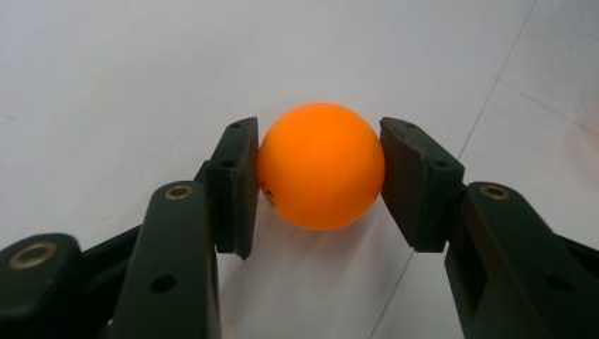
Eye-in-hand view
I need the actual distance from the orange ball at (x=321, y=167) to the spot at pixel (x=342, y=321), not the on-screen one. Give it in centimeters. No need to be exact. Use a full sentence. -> The orange ball at (x=321, y=167) and the spot at pixel (x=342, y=321) are 6cm apart.
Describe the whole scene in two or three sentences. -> A dark two-jawed gripper has a plain orange ball between its fingertips. Behind it is a pale, whitish surface with thin dark lines running across the right side.
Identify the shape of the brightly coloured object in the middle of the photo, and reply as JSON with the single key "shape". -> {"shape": "sphere"}
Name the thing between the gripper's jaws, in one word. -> Ball
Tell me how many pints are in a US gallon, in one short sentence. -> There are eight US pints in a US gallon.
